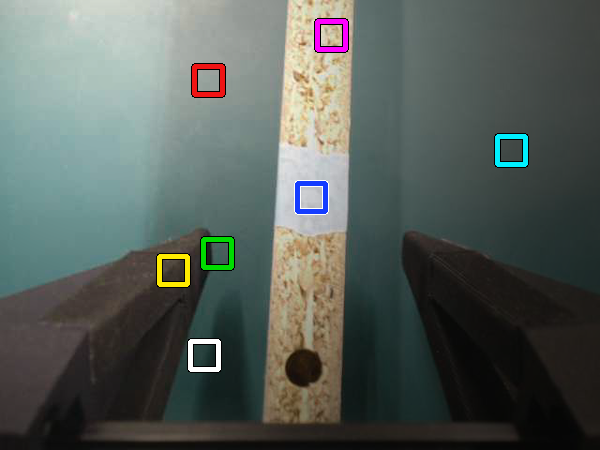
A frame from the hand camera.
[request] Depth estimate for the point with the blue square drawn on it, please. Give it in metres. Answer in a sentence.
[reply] The point with the blue square drawn on it is at a depth of 0.113 metres.
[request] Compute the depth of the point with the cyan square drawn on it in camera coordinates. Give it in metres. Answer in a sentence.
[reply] Relative to the camera, the point with the cyan square drawn on it sits at a depth of 0.161 metres.
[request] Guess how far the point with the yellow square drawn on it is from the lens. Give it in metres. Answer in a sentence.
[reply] From the viewpoint of this photo, the point with the yellow square drawn on it is 0.117 metres away.
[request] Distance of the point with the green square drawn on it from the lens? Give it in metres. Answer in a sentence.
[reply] The depth at the point with the green square drawn on it is 0.155 metres.
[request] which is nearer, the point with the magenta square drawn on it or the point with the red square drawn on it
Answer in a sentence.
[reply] Of the point with the magenta square drawn on it and the point with the red square drawn on it, the shallower in depth is the point with the magenta square drawn on it.
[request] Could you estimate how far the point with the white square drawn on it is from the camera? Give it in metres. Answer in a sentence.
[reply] In this image, the depth of the point with the white square drawn on it is roughly 0.149 metres.
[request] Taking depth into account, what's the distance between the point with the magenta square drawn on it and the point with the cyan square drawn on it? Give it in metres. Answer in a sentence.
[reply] Measured in 3D, the distance from the point with the magenta square drawn on it to the point with the cyan square drawn on it is 0.068 metres.
